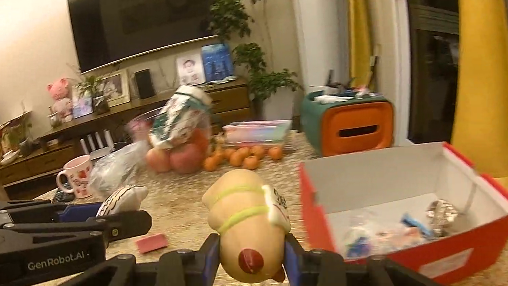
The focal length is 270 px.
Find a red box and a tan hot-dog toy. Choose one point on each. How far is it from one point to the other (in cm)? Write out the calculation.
Red box: pixel (408, 251), depth ≈ 22.0 cm
Tan hot-dog toy: pixel (249, 226), depth ≈ 12.7 cm
Difference across the image ≈ 15.6 cm
Depth difference = 22.0 - 12.7 = 9.3 cm
Distance = sqrt(difference across the image^2 + depth difference^2) = sqrt(15.6^2 + 9.3^2) = 18.2 cm
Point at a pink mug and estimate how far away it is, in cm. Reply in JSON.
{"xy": [75, 176], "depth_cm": 61.1}
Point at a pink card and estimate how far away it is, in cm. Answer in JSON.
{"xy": [151, 242], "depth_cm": 42.7}
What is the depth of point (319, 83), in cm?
167.5
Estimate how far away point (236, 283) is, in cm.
35.4
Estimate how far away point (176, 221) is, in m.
0.504
